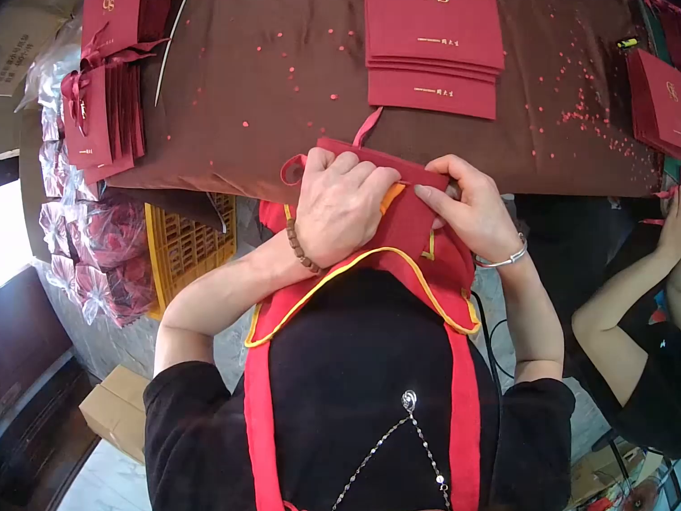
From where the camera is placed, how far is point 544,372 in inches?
9.03

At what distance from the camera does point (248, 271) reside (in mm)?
253

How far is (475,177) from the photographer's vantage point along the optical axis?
22.0 centimetres

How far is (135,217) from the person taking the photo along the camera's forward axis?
43.1cm

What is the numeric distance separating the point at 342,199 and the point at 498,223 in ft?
0.453

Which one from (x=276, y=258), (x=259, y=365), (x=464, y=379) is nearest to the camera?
(x=464, y=379)

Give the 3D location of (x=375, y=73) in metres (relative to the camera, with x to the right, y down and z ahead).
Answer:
(0.035, -0.185, 0.236)

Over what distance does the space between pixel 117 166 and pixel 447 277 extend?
45.9 cm

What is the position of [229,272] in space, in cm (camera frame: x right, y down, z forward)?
(-11.0, 1.7, 25.9)

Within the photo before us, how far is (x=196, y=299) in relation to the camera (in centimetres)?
24.8

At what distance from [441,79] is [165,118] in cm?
33.2

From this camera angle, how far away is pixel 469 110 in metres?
0.241

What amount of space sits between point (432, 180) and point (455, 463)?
0.800 feet

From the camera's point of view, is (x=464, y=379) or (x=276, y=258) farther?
(x=276, y=258)

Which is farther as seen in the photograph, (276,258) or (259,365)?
(276,258)

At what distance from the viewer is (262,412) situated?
159 millimetres

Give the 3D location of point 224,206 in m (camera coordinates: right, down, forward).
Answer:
(-0.367, -0.155, 0.816)

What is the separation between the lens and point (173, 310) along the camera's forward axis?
0.254 m

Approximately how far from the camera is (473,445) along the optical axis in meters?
0.135

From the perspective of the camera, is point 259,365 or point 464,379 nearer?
point 464,379

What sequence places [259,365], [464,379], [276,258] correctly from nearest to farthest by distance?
[464,379] → [259,365] → [276,258]

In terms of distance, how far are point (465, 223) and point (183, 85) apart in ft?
1.175

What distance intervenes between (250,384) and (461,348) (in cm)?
15.8
